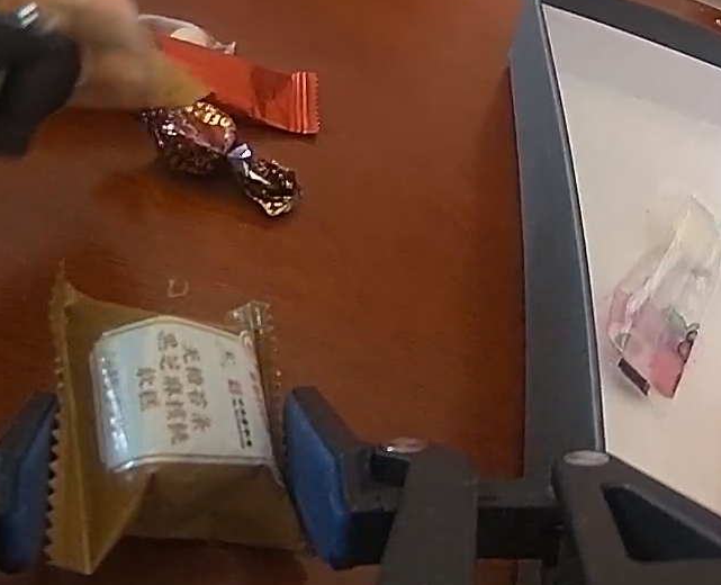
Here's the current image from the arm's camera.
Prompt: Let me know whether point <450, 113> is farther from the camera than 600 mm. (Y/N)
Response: N.

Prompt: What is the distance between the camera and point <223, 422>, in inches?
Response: 4.9 in.

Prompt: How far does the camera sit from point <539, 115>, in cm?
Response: 25.9 cm.

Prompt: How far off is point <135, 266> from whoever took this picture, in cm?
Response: 21.3 cm.

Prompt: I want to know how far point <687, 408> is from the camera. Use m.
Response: 0.215 m.

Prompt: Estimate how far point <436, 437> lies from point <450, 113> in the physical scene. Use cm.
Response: 14.7 cm.

